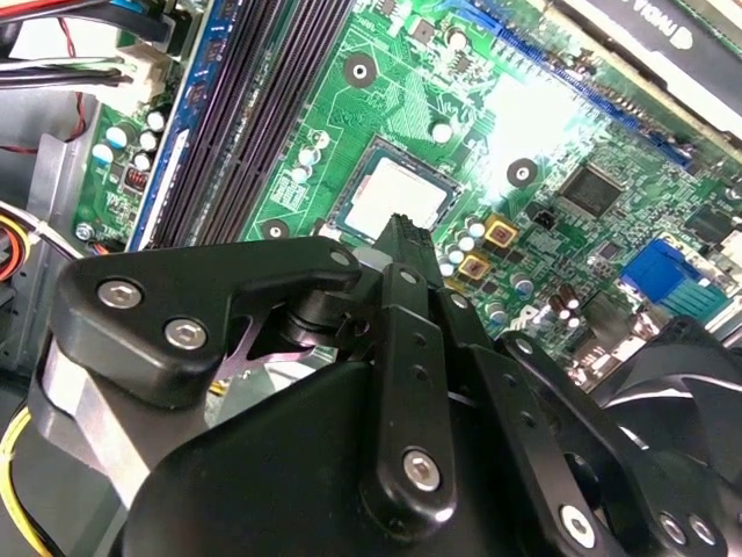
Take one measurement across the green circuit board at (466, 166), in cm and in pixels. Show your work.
Actual span: about 15.6 cm
Edges: (308, 105), (652, 238)
Apparent span = sqrt((652 - 308)^2 + (238 - 105)^2) = 369 px
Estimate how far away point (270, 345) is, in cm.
10.9
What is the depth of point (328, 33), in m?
0.160
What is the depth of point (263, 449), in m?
0.063
